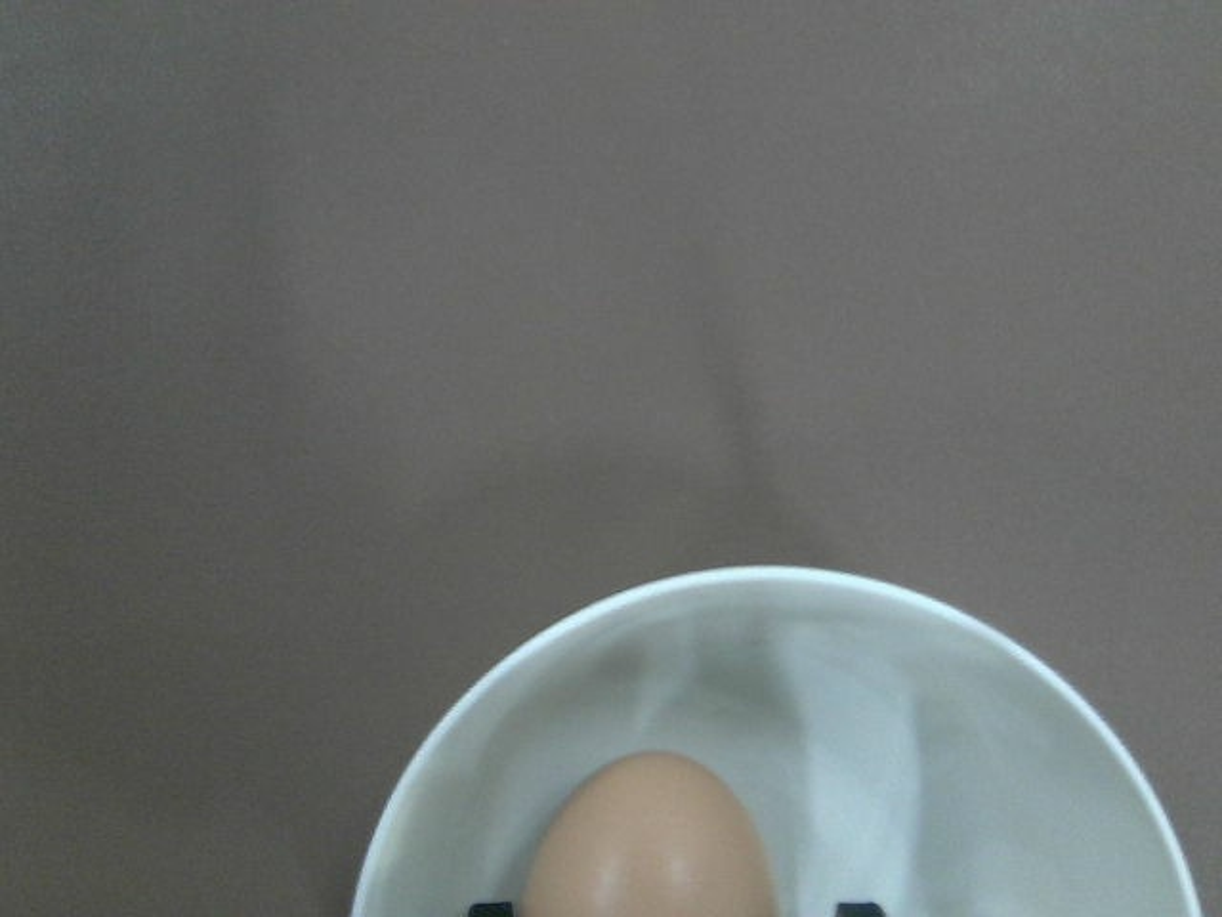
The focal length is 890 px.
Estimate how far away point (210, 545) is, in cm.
17.6
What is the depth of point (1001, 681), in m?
0.139
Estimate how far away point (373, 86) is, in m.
0.179
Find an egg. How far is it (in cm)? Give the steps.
Pixel: (652, 839)
Edges: (545, 834), (757, 834)
Apparent size = 757 - 545 = 212 px
Real size: about 3.7 cm
Distance = focal length * real size / apparent size = 890 * 3.7 / 212 = 15.5 cm
